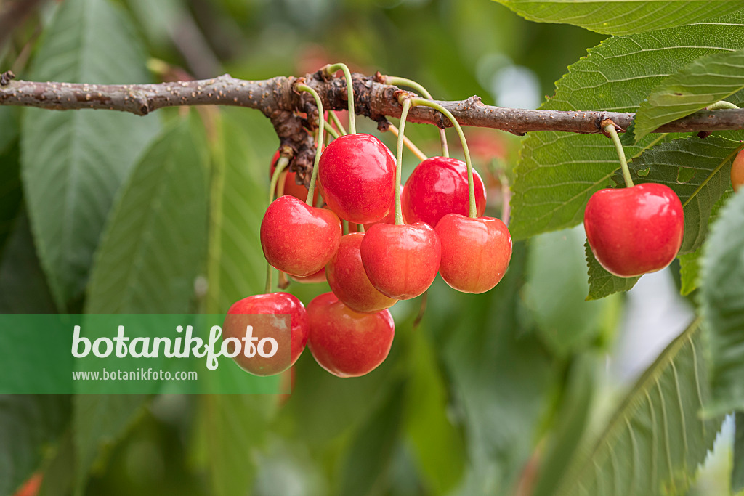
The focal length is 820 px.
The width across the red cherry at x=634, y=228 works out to 2.2 cm.
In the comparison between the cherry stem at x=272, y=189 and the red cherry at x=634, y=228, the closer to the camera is the red cherry.
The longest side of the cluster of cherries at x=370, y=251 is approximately 7.1 cm.
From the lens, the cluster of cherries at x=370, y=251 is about 18.3 cm away.
